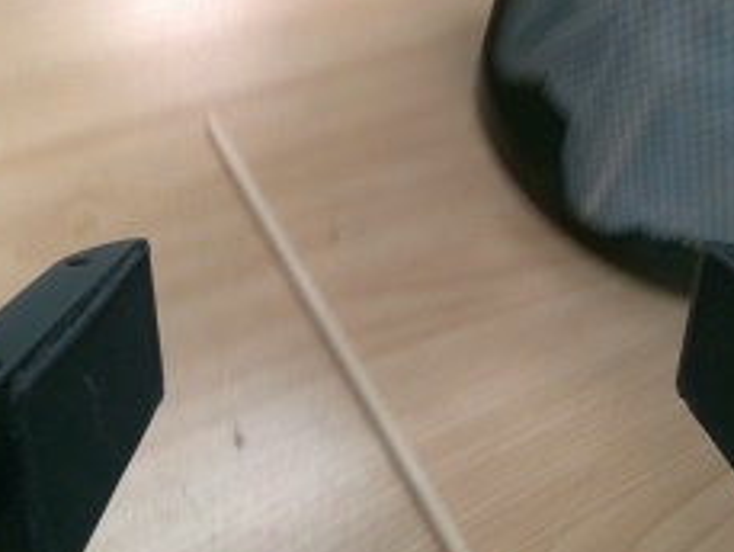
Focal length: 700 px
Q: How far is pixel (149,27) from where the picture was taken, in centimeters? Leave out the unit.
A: 28.5
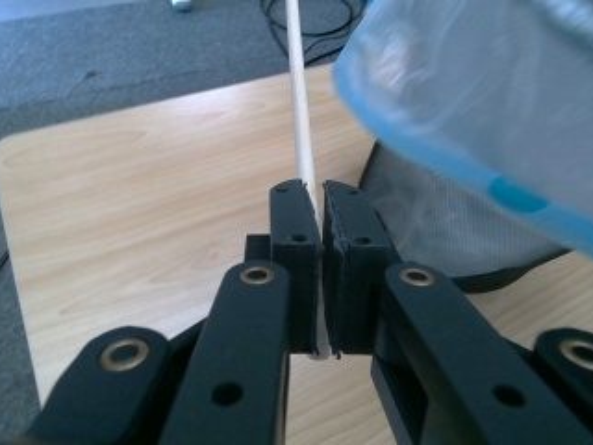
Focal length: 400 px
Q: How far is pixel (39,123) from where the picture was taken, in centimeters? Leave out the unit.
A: 114.3
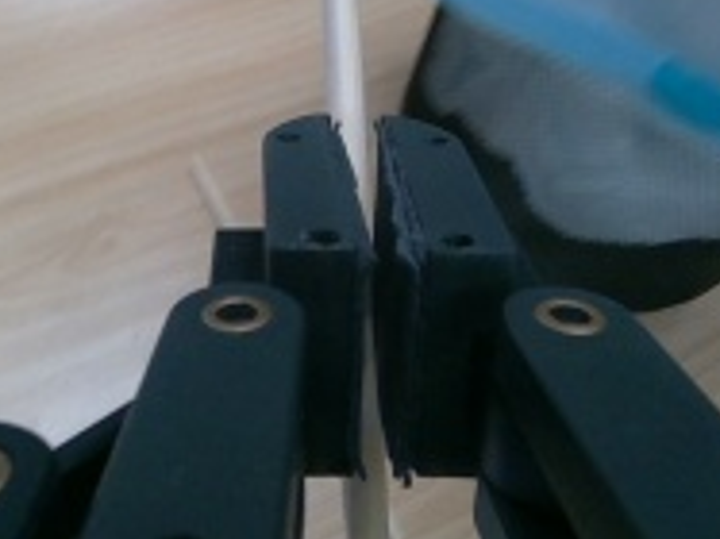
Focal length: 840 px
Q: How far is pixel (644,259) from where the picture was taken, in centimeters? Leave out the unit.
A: 37.1
